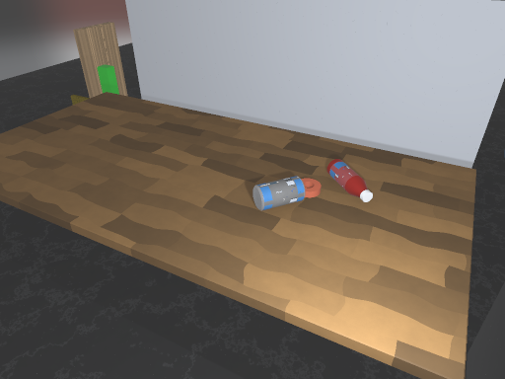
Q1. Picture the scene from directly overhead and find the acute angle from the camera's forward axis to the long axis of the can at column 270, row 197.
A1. ~67 degrees

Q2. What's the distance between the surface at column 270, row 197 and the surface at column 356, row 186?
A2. ~23.4 cm

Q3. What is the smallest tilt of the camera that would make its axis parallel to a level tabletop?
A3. ~33 degrees

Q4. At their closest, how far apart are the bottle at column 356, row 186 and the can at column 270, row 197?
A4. ~12.1 cm

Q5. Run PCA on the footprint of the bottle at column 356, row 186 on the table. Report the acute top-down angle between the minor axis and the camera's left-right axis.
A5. ~20 degrees

